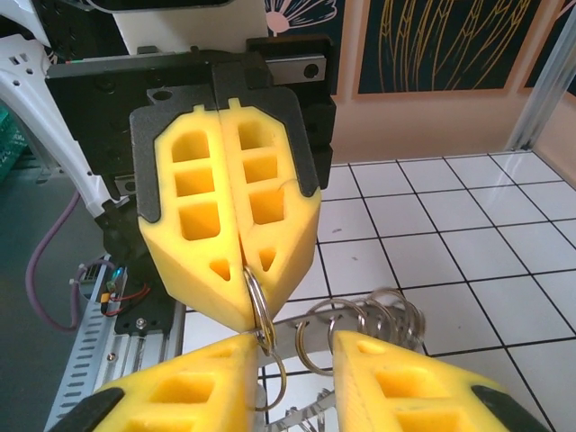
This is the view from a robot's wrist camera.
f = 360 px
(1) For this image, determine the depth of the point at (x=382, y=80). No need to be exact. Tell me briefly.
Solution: Relative to the camera, the point at (x=382, y=80) sits at a depth of 0.69 metres.
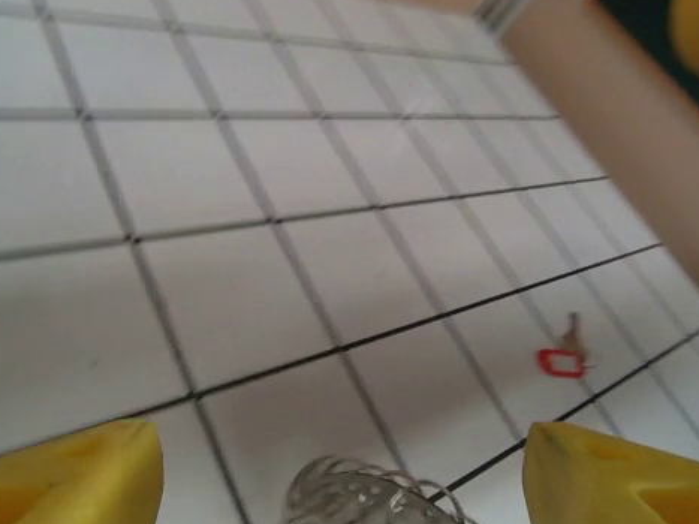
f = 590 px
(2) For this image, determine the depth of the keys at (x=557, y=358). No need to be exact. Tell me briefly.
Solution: Relative to the camera, the keys at (x=557, y=358) sits at a depth of 0.47 metres.
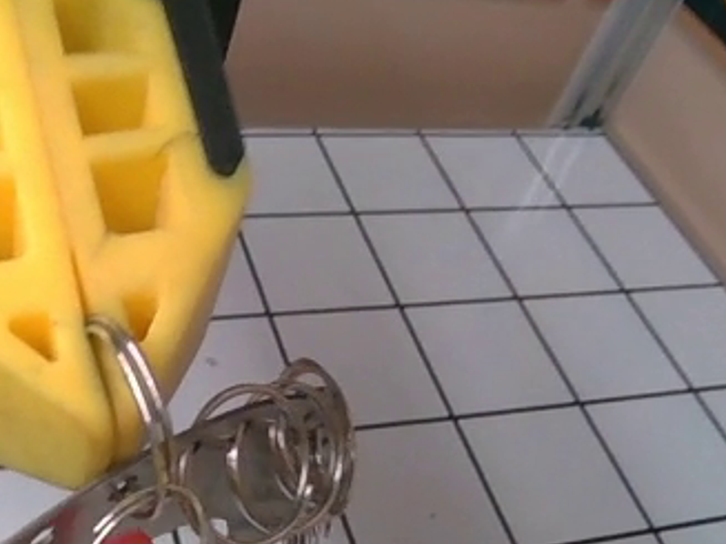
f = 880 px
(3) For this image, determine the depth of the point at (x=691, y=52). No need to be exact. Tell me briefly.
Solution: Relative to the camera, the point at (x=691, y=52) sits at a depth of 0.87 metres.
